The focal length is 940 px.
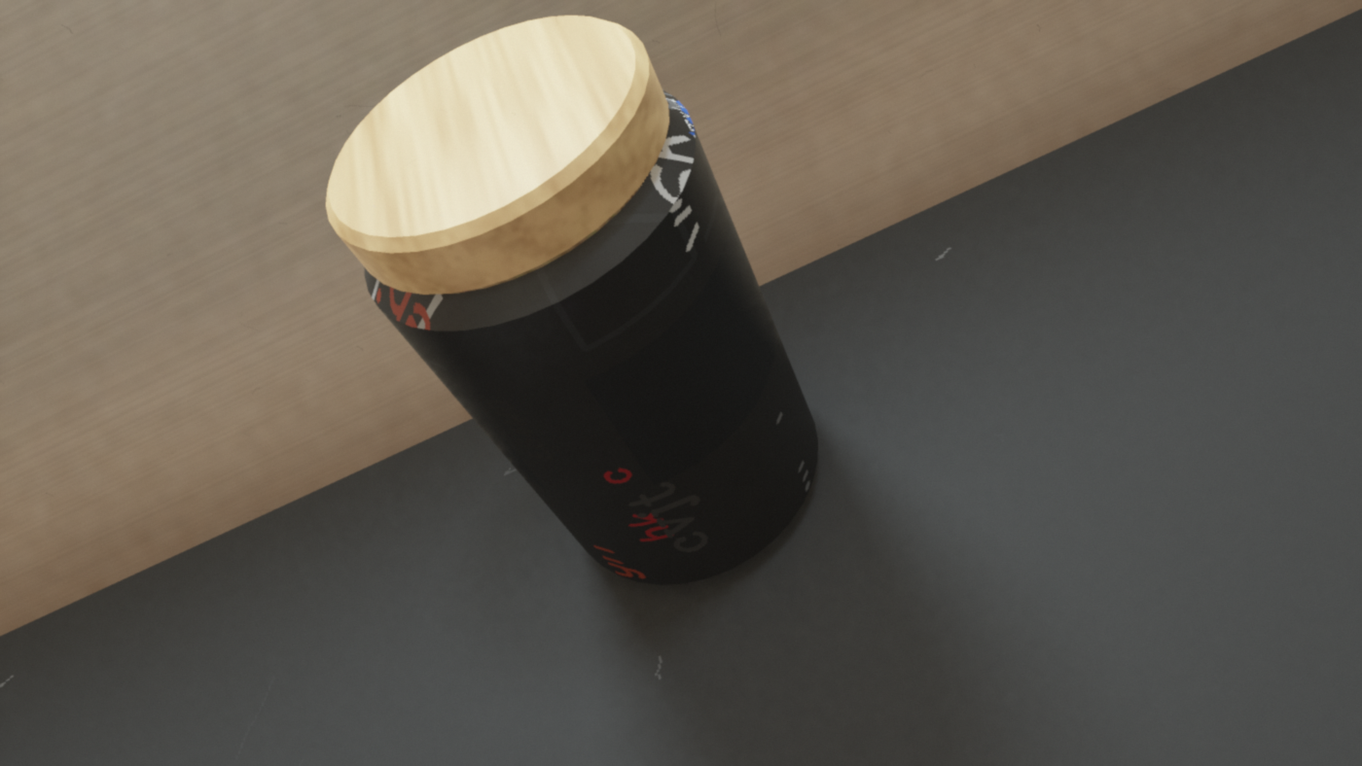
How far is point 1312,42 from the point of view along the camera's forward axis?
303 mm

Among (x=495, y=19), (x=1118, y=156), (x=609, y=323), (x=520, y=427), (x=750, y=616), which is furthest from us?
(x=495, y=19)

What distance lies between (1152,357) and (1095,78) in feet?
0.711

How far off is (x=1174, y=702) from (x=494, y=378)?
15.8cm

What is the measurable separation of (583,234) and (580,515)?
8.6cm

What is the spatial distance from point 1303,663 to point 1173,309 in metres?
0.102

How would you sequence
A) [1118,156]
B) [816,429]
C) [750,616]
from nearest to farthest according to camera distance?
[750,616] < [816,429] < [1118,156]

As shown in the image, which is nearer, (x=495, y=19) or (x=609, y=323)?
(x=609, y=323)

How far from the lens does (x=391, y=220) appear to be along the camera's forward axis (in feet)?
0.565

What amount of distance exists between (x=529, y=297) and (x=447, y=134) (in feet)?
0.132

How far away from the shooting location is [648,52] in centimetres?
35.5

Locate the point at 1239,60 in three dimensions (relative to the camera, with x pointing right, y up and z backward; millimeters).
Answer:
(257, 148, -430)

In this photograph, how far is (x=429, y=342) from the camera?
0.611 ft

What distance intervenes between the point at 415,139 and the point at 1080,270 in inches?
7.65

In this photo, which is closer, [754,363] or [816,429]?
[754,363]

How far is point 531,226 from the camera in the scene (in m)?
0.164

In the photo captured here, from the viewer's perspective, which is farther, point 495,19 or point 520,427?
point 495,19

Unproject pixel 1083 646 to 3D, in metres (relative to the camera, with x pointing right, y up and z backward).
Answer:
(0.091, -0.060, -0.211)

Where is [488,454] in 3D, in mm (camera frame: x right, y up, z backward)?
(-65, -24, -316)

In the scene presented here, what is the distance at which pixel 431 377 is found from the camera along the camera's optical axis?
437 mm

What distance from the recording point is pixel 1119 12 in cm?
39.5

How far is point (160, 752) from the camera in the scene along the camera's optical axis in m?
0.284

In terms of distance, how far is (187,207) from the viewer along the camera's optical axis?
0.351 m
